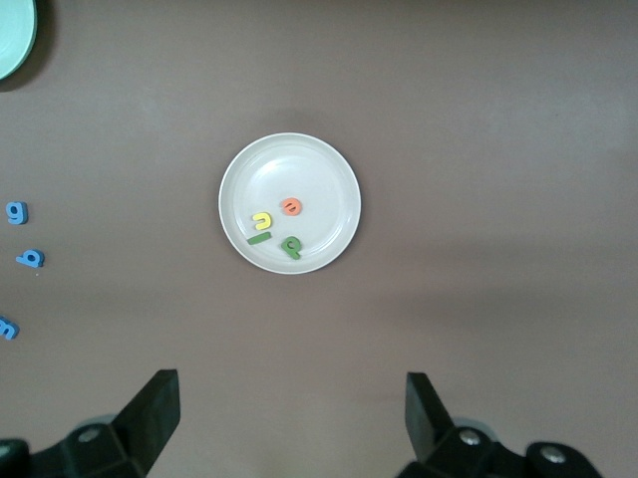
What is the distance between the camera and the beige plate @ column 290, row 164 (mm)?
548
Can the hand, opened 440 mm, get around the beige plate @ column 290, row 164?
yep
